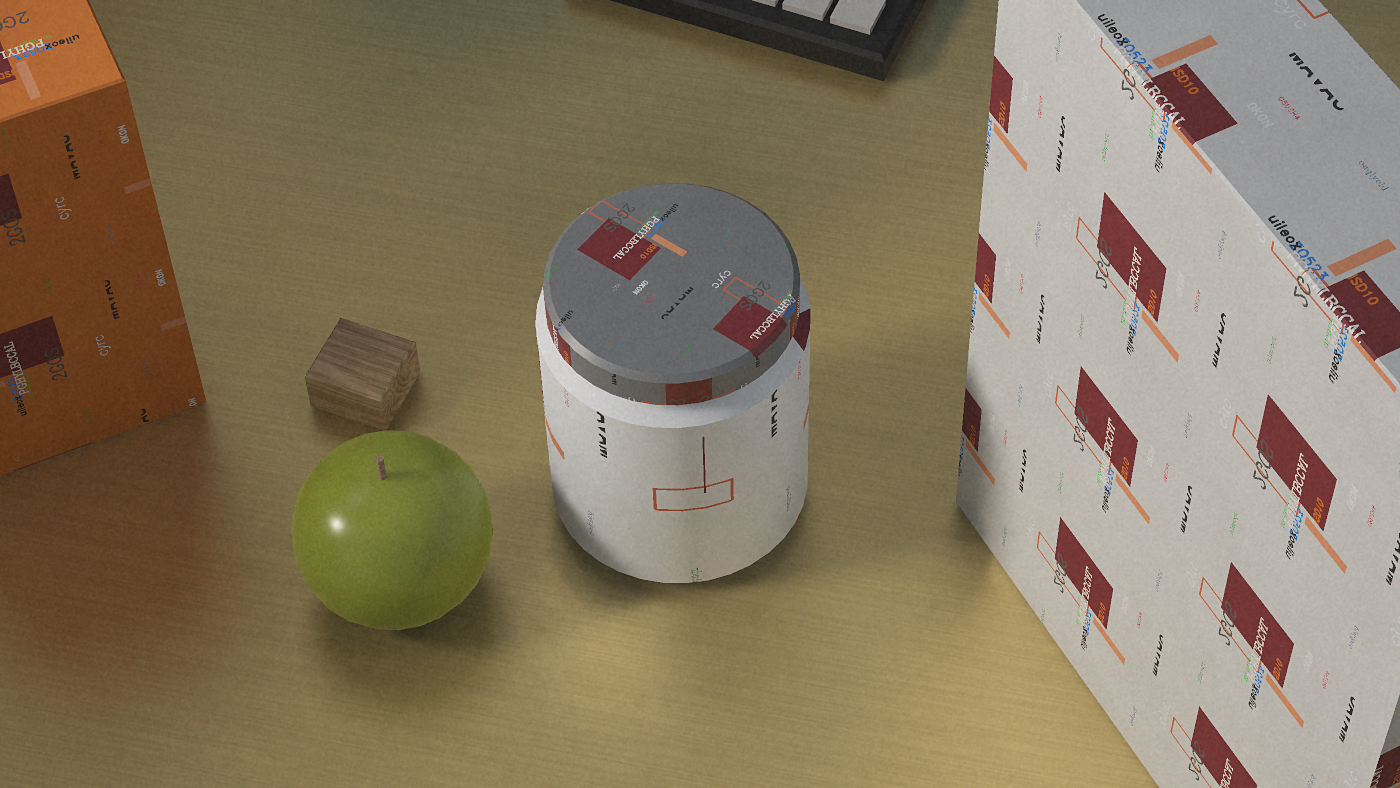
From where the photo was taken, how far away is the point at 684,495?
37.33 inches

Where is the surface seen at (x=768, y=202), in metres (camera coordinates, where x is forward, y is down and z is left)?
(1.093, -0.069, -0.025)

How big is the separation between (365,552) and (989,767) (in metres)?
0.207

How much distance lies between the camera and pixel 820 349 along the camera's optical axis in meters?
1.052

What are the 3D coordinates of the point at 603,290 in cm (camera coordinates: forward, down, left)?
(92.6, -3.2, 3.0)

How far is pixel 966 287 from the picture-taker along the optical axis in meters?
1.068

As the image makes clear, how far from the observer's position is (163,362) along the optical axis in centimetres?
101.8

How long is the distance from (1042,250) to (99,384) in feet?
1.103

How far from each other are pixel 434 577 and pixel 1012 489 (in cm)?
18.5

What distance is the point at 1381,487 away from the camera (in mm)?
731

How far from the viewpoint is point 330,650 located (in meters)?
0.983

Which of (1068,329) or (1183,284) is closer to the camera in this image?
(1183,284)

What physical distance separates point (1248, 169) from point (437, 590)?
0.324m

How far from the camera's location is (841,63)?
112.6cm

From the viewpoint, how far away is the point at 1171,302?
2.615ft

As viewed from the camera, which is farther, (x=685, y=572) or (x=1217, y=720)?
(x=685, y=572)

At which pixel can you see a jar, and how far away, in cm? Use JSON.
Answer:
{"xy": [675, 382], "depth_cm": 90.7}
